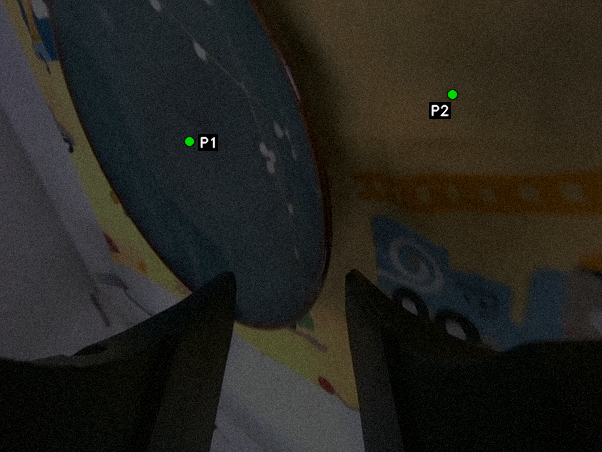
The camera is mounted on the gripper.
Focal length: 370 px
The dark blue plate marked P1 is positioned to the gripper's left.
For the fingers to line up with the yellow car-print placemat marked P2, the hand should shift 4.9 cm to the right.
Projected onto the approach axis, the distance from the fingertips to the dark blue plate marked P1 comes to 9.0 cm.
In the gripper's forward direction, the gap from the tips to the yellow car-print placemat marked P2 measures 1.8 cm.
